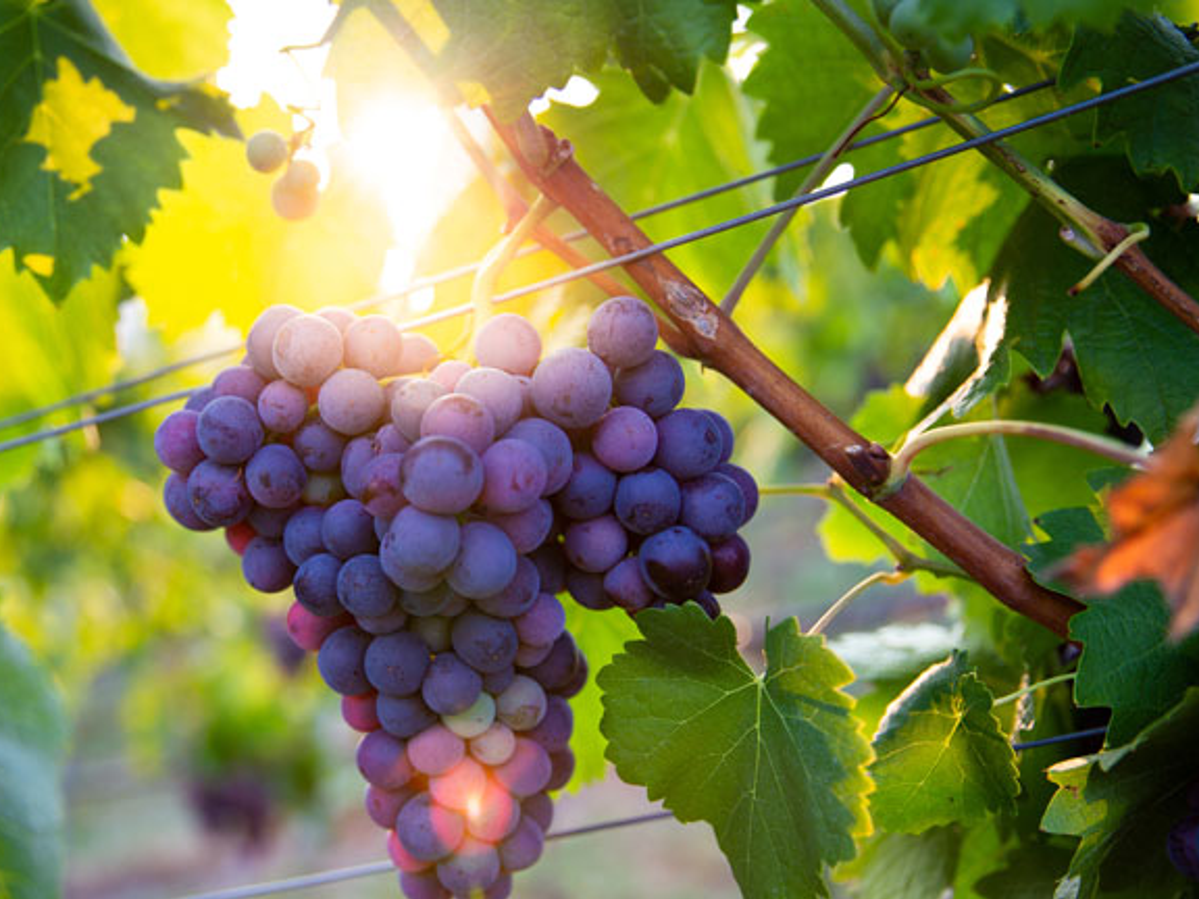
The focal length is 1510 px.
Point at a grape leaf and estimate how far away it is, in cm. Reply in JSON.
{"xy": [744, 750], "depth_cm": 42.4}
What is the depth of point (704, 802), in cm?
42.6
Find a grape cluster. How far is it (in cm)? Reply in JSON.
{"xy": [458, 548], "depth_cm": 39.1}
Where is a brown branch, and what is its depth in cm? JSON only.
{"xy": [779, 388], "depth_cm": 42.5}
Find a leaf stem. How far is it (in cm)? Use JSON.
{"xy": [802, 190], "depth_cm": 46.7}
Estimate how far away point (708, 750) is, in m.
0.427
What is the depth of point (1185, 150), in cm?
42.8
